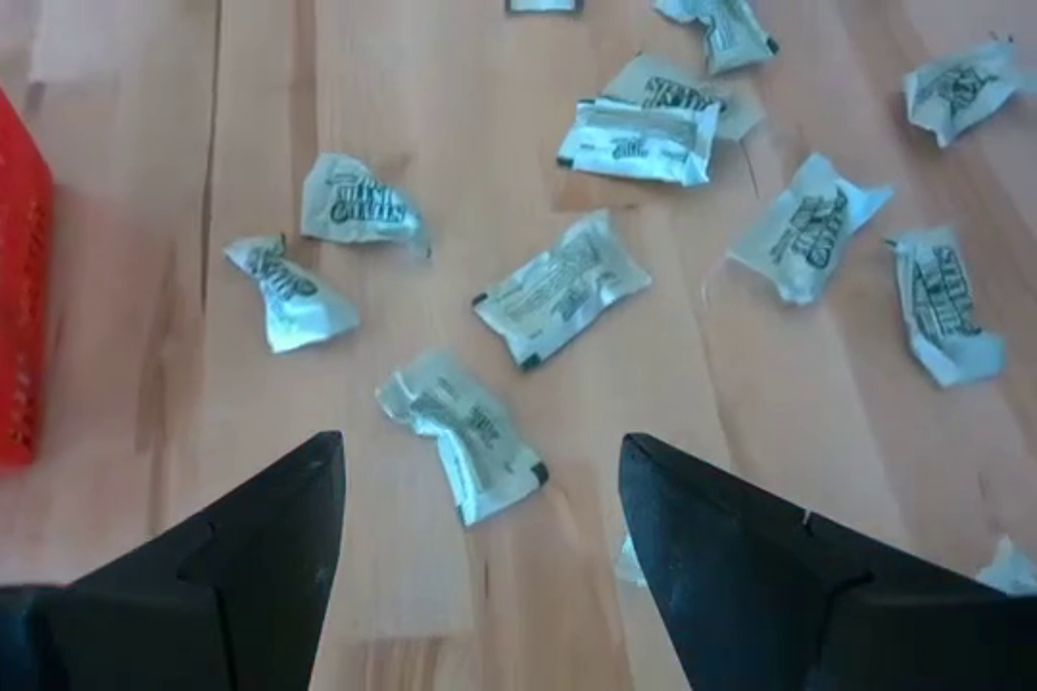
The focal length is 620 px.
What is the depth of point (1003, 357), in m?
0.198
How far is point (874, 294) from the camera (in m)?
0.212
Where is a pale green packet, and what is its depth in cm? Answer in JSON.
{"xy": [963, 352], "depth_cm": 19.6}
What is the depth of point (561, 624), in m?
0.183
